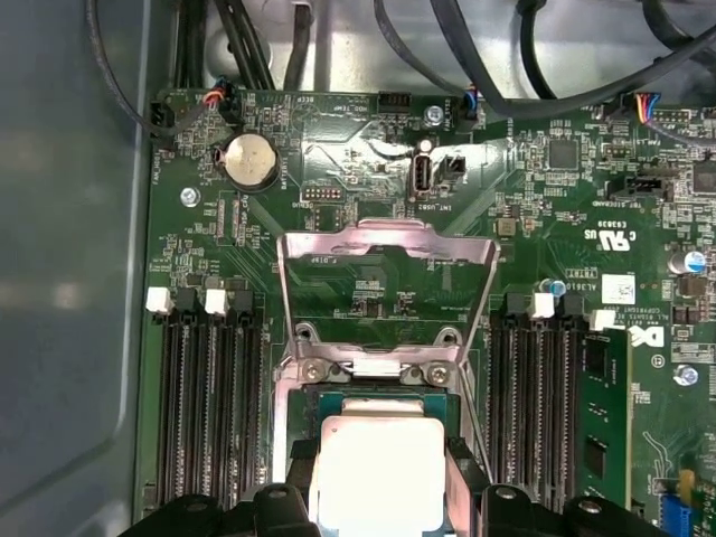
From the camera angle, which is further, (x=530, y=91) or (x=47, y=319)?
(x=530, y=91)

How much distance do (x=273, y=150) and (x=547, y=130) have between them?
0.108 m

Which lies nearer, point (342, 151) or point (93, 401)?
point (93, 401)

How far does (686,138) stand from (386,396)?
0.471ft

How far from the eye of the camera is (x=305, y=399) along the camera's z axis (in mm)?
166

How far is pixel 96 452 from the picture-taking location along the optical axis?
0.147 meters

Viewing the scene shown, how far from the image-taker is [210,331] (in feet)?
0.546

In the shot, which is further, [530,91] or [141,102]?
[530,91]

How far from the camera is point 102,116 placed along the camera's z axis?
144 mm

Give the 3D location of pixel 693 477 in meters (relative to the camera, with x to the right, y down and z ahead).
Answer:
(0.122, 0.074, 0.159)

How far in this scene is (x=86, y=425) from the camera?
0.464 feet

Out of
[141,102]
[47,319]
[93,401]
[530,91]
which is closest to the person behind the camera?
[47,319]

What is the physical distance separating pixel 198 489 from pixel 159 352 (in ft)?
0.175

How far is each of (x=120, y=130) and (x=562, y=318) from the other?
170mm

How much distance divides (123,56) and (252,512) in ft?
0.504

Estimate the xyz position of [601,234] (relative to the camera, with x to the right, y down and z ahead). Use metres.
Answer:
(0.097, -0.015, 0.173)

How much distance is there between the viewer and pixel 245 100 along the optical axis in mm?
175

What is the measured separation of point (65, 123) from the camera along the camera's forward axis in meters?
0.126

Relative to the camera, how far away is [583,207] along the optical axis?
0.174 m

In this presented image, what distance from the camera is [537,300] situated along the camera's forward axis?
154 mm

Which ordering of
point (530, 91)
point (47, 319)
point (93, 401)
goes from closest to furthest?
point (47, 319), point (93, 401), point (530, 91)

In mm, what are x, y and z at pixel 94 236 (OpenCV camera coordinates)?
(-84, -12, 142)

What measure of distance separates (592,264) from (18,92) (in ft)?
0.630
